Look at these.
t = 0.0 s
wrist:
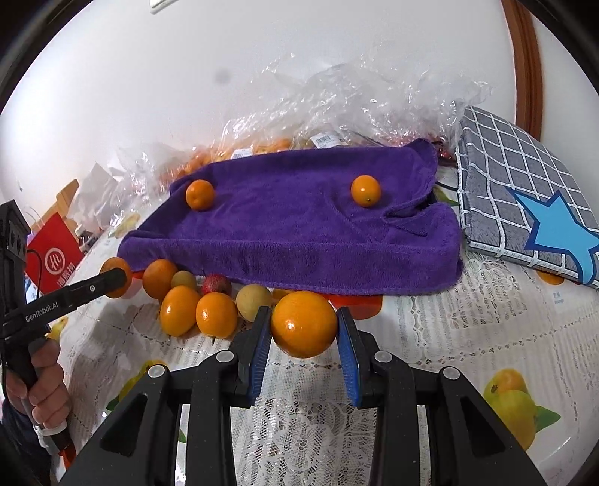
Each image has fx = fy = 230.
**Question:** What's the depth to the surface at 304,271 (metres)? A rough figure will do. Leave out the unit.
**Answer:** 0.16

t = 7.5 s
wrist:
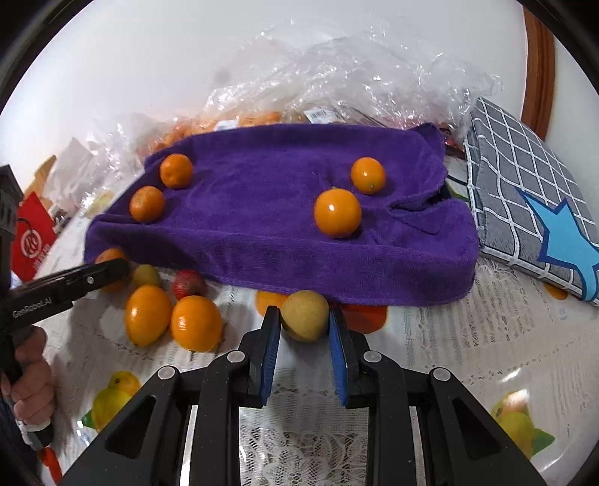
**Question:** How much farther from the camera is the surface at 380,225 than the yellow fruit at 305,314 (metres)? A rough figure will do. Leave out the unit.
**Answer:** 0.06

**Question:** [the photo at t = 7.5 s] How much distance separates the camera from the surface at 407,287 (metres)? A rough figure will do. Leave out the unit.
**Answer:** 0.12

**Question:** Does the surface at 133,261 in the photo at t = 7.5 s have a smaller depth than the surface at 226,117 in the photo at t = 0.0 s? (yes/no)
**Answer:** yes

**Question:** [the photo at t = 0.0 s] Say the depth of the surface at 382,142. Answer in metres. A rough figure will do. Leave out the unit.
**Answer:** 0.31

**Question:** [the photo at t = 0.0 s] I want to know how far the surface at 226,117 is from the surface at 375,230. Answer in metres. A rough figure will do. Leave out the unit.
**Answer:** 0.40

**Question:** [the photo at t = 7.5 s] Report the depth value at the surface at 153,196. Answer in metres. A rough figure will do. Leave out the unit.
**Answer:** 0.20

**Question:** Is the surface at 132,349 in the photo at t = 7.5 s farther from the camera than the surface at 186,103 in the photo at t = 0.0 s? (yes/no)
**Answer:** no

